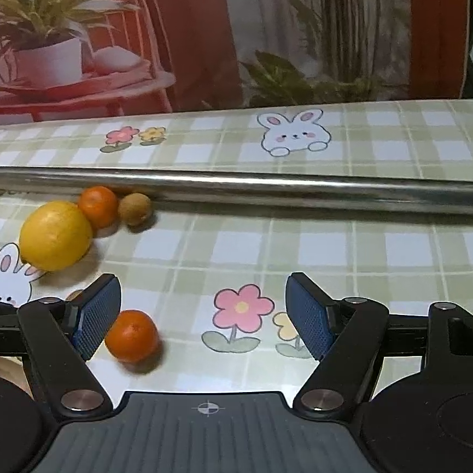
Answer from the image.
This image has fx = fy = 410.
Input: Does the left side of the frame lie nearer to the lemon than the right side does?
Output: yes
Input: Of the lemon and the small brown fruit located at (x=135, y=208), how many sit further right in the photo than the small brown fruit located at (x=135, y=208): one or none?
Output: none
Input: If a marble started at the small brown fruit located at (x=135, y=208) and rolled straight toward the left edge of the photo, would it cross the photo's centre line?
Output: no
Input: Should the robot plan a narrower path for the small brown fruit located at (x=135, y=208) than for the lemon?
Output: yes
